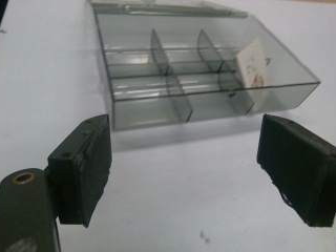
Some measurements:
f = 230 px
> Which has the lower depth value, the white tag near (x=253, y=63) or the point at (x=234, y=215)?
The point at (x=234, y=215)
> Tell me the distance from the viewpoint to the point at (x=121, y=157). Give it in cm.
Approximately 17.3 cm
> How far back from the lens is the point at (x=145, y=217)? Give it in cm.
Approximately 14.7 cm
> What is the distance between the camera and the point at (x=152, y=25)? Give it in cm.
Approximately 25.2 cm
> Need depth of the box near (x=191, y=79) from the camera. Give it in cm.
Approximately 24.0 cm
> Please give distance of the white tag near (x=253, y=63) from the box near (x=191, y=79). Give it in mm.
Approximately 64 mm
